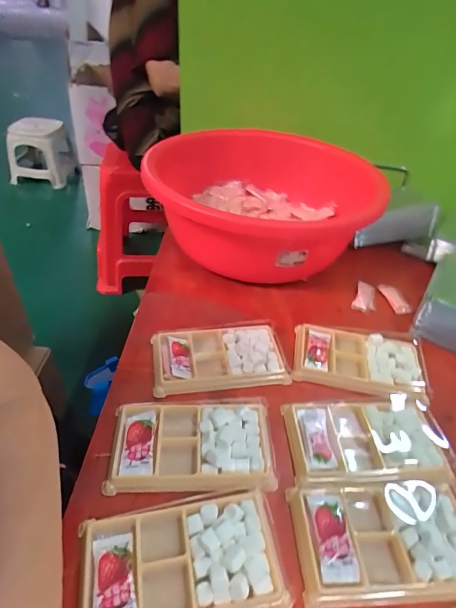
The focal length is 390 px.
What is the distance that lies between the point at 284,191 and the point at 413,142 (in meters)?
0.20

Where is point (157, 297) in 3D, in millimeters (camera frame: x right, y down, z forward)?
(-90, -8, 496)

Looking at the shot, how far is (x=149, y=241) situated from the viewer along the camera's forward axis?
179.3 centimetres

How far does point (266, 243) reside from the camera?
16.72 inches

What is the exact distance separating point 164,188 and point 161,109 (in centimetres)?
79.5

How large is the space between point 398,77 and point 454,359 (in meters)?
0.30

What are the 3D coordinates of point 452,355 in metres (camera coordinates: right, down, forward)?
(0.253, 0.058, 0.443)

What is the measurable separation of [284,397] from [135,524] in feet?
0.58

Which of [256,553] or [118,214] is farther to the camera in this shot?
[118,214]

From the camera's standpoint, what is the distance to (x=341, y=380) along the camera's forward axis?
0.40 metres

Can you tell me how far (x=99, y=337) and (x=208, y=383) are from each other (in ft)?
6.84

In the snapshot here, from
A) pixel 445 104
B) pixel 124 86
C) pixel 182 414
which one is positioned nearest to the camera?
pixel 182 414

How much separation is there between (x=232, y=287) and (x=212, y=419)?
209 mm

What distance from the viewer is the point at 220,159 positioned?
0.65 meters

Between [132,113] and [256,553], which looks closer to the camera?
[256,553]

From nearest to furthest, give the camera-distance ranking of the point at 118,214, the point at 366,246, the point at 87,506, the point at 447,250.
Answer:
1. the point at 87,506
2. the point at 447,250
3. the point at 366,246
4. the point at 118,214

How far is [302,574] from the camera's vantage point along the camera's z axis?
0.909ft

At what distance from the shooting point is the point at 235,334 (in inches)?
17.16

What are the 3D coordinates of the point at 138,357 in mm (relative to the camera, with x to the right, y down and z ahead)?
(-97, 58, 425)

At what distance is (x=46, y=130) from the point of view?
1.99 metres

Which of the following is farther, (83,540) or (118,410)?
(118,410)

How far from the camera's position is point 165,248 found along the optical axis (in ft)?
1.85

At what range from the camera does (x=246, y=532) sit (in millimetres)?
285
